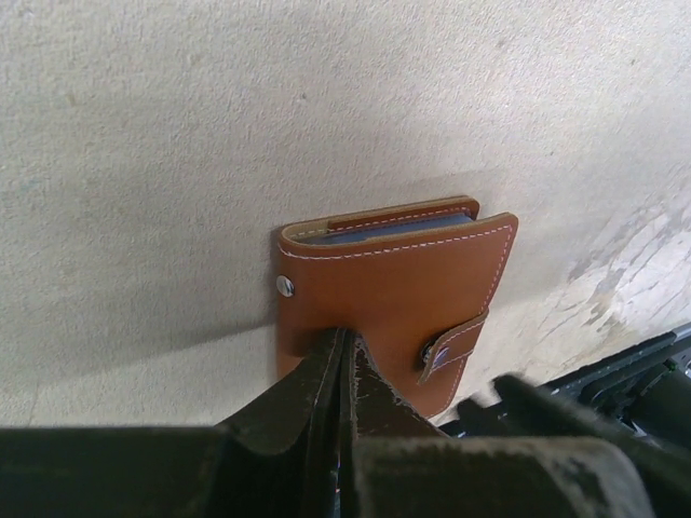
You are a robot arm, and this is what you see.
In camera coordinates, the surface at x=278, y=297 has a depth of 5.5in.
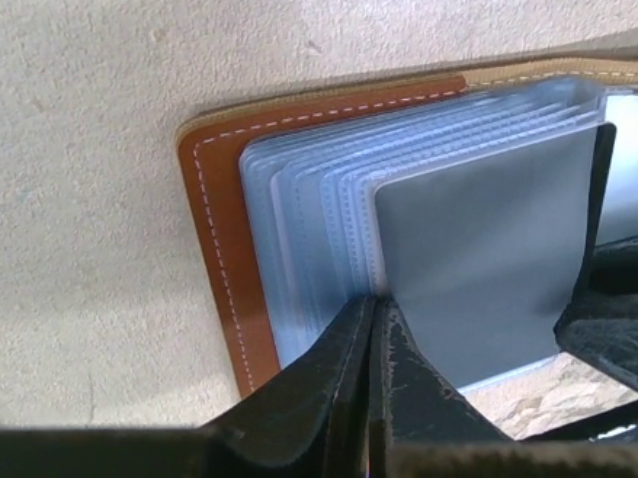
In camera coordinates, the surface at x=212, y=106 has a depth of 4.7in.
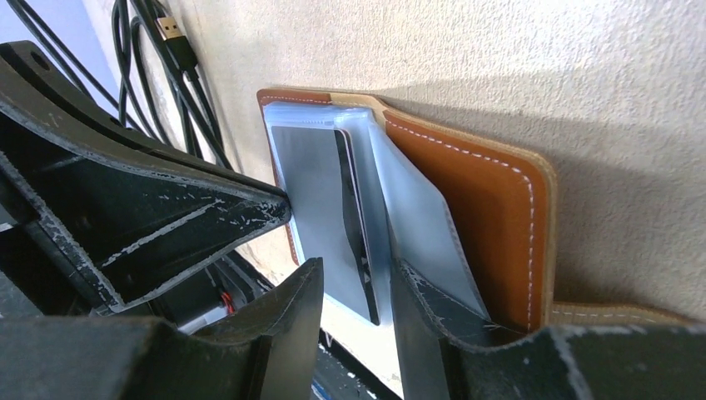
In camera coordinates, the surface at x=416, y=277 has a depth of 4.6in.
